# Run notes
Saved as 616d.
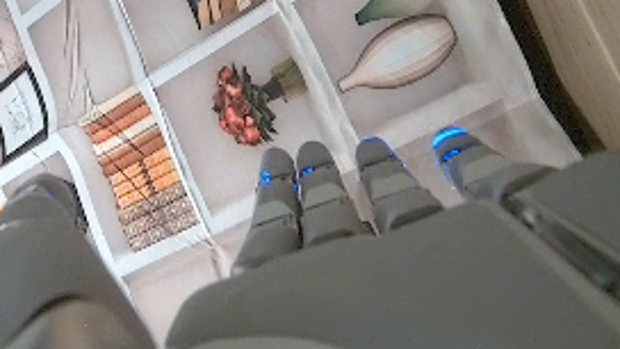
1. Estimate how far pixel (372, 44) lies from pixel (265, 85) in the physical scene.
12.6 centimetres
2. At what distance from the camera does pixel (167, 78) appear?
60.2 centimetres
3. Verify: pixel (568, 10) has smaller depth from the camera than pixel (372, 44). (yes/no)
Yes
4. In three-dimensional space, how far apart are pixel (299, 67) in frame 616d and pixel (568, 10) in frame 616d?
25.2 centimetres
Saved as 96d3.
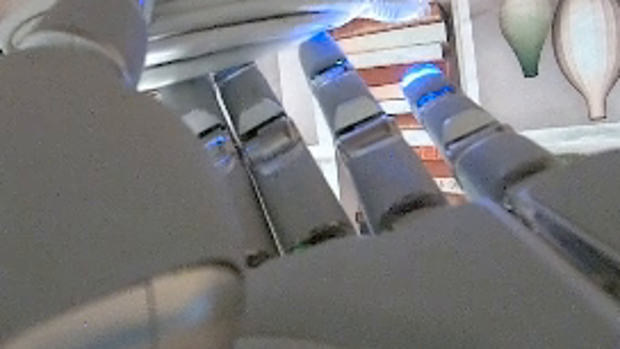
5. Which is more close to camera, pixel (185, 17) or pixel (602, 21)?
Pixel (185, 17)
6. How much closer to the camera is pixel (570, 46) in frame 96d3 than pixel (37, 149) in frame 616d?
8.9 centimetres
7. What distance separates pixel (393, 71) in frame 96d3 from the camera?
60.8 centimetres
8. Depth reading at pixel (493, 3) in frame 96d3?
55.9 centimetres
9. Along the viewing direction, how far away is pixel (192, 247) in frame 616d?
63.9 centimetres
